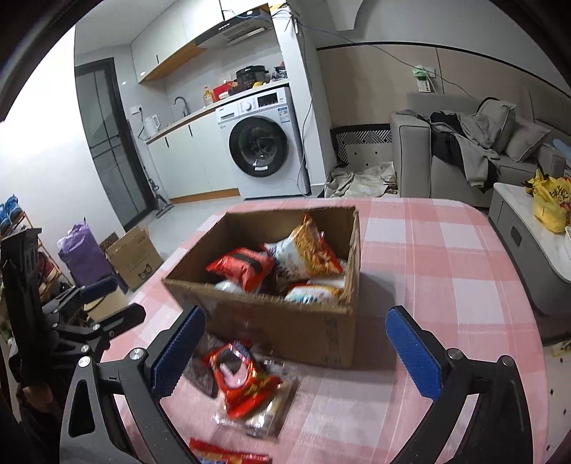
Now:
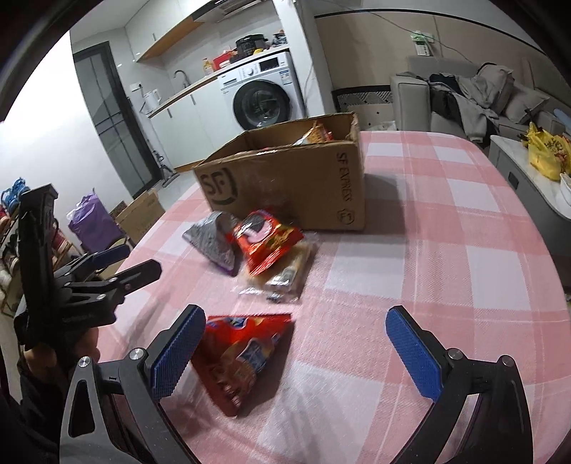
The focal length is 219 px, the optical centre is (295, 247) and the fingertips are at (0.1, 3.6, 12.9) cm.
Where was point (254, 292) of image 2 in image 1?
[232, 425]
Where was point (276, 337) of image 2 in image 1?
out of view
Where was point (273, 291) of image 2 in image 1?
[251, 430]
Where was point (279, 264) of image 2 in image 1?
[257, 408]
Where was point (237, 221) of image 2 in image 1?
[214, 342]
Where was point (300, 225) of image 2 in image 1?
[281, 355]
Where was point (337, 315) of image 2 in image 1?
[315, 459]
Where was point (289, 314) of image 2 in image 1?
[267, 453]
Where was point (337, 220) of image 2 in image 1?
[321, 359]
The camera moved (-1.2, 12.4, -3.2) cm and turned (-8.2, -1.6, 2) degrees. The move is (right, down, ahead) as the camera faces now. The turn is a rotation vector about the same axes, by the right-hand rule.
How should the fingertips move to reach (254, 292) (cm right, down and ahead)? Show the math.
Same point in image 1: (232, 425)
Lens distortion: too large to triangulate
Depth ~ 24.6 cm
Right of the camera ~ -4.8 cm
Down from the camera ~ 5.2 cm
From the fingertips = (right, down, depth) - fingertips = (-4.8, 5.2, 24.6) - (0.1, 3.6, 12.9) = (-4.9, 1.6, 11.7) cm
Is that point where the fingertips would close? no
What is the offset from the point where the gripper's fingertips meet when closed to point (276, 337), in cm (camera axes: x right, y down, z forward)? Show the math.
Same point in image 1: out of view, so can't triangulate
Depth ~ 18.6 cm
Right of the camera ~ -1.7 cm
Down from the camera ~ 8.2 cm
From the fingertips = (right, down, depth) - fingertips = (-1.7, 8.2, 18.6) - (0.1, 3.6, 12.9) = (-1.8, 4.6, 5.7) cm
Is that point where the fingertips would close? no
